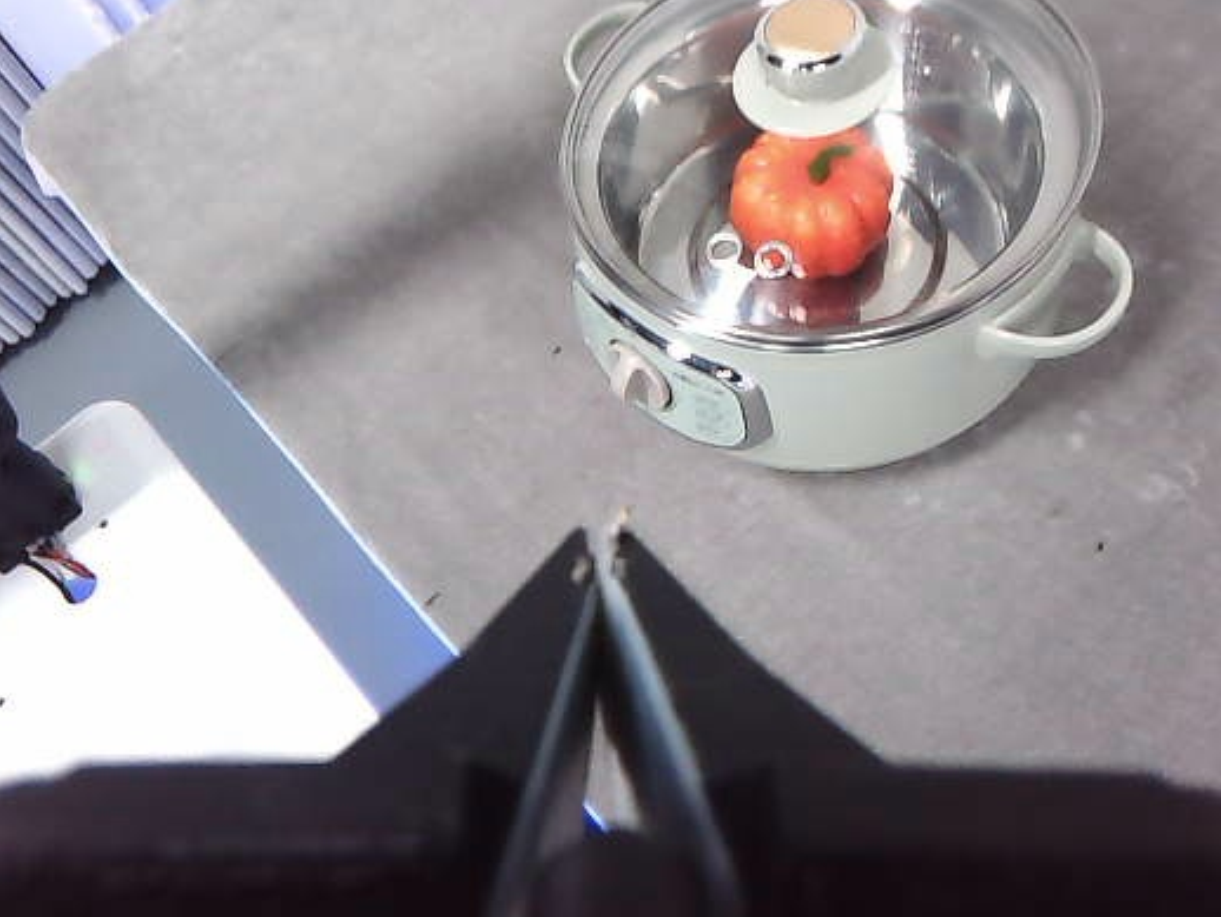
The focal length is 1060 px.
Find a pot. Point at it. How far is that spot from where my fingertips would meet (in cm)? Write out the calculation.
Where the fingertips would meet: pixel (600, 555), depth ≈ 13.4 cm
Pot: pixel (840, 380), depth ≈ 44.8 cm
Forward = object depth - fingertip depth = 44.8 - 13.4 = 31.4 cm
Right of the fingertips ≈ 10.1 cm
Down from the fingertips ≈ -1.3 cm
Distance = sqrt(forward^2 + right^2 + down^2) = sqrt(31.4^2 + 10.1^2 + (-1.3)^2) = 33.0 cm
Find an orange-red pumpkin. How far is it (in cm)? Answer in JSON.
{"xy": [812, 203], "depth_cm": 50.9}
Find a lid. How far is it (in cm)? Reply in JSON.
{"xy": [826, 116], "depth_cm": 45.2}
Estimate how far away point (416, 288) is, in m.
0.658
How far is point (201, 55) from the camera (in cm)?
81.0
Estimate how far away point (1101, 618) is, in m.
0.485
